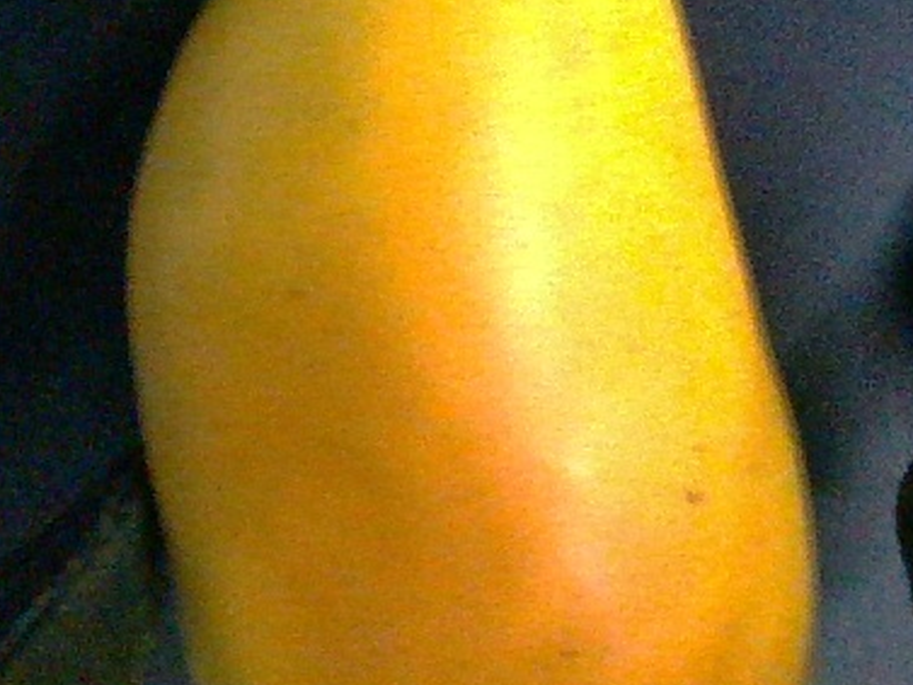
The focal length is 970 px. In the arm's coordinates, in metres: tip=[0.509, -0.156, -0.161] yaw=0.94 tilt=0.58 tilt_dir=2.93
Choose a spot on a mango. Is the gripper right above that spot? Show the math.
Mango: pixel (456, 306)
Where the gripper would land: (532, 484)
Offset right in the image ≈ -0.001 m
Offset up in the image ≈ 0.019 m
Image right, in the arm's axes = (cos(yaw), sin(yaw)) = (cos(0.94), sin(0.94)) = (0.590, 0.808)
Image up, in the arm's axes = (-sin(yaw), cos(yaw)) = (-0.808, 0.590)
Move = offset right * image right + offset up * image up = -0.001 * (0.590, 0.808) + 0.019 * (-0.808, 0.590) = (-0.016, 0.010) m
New position = tip + move = (0.509, -0.156) + (-0.016, 0.010) = (0.493, -0.146) m
Length of the move = sqrt((-0.016)^2 + 0.010^2) = 0.019 m
Lined up (within 0.02 m)? 0.019 < 0.02, so yes
